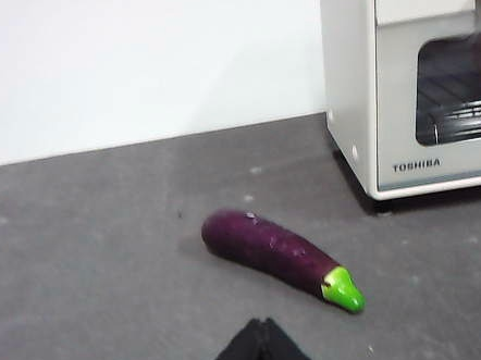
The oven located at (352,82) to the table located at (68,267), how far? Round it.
0.31 m
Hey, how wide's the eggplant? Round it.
0.04 m
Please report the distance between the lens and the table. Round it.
0.46 m
